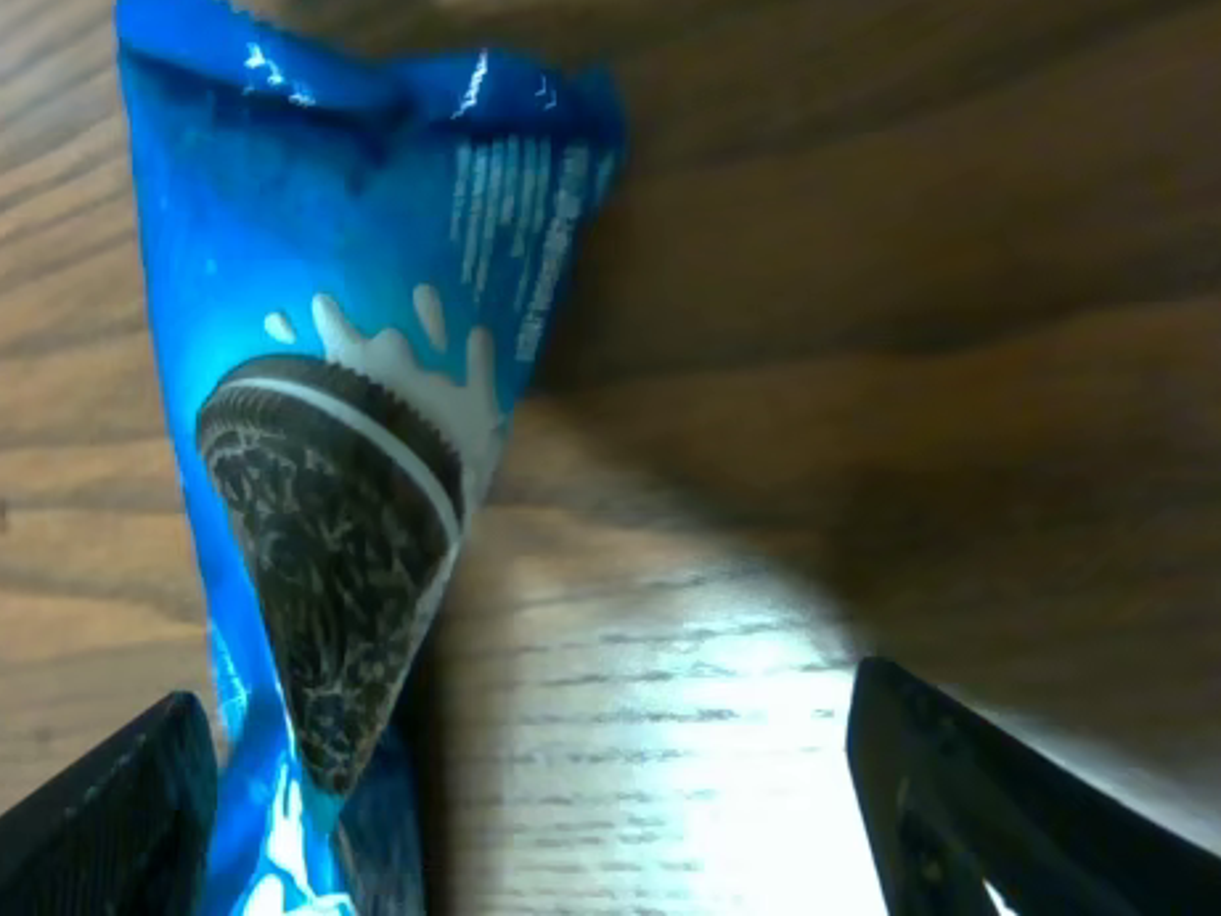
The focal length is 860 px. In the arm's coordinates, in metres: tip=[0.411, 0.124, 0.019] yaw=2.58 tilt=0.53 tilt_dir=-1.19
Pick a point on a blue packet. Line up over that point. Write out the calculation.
Blue packet: at (369, 191)
Going straight down, the gripper lands at: (597, 658)
Error right in the image ≈ -0.016 m
Error up in the image ≈ 0.061 m
Image right, in the arm's axes = (cos(yaw), sin(yaw)) = (cos(2.58), sin(2.58)) = (-0.846, 0.533)
Image up, in the arm's axes = (-sin(yaw), cos(yaw)) = (-0.533, -0.846)
Move = error right × image right + error up × image up = -0.016 × (-0.846, 0.533) + 0.061 × (-0.533, -0.846) = (-0.019, -0.060) m
Goal = tip + move = (0.411, 0.124) + (-0.019, -0.060) = (0.392, 0.064) m
Length of the move = √((-0.019)² + (-0.060)²) = 0.063 m
Lined up before moving (within 0.02 m)? 0.063 ≥ 0.02, so no
